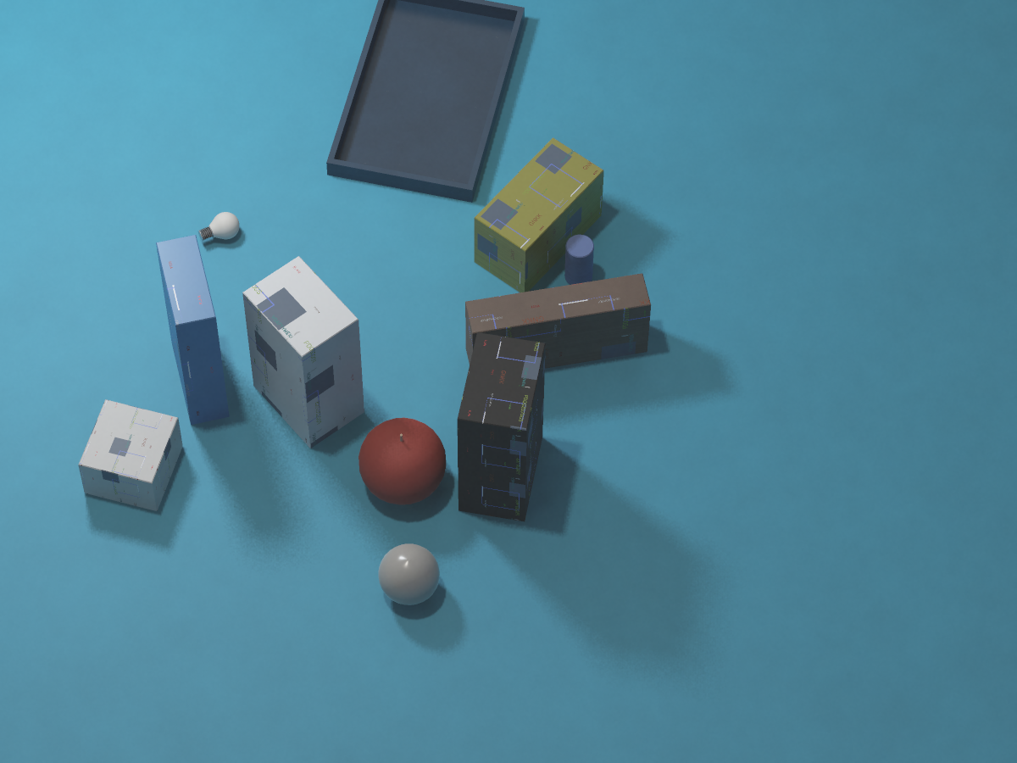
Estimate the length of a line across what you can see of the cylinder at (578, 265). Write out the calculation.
True size ~ 5.0 cm
Endpoints: (578, 283), (580, 235)
Size in the image = sqrt((580 - 578)**2 + (283 - 235)**2) = 48 px
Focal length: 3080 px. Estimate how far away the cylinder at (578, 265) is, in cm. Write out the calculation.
Depth = focal length * true size / size in the image = 3080 * 5.0 / 48 = 320.8 cm
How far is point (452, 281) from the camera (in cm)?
304.9
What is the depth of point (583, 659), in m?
2.829
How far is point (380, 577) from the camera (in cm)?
283.3
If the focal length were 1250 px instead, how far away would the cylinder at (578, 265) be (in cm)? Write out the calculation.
Depth = focal length * true size / size in the image = 1250 * 5.0 / 48 = 130.2 cm
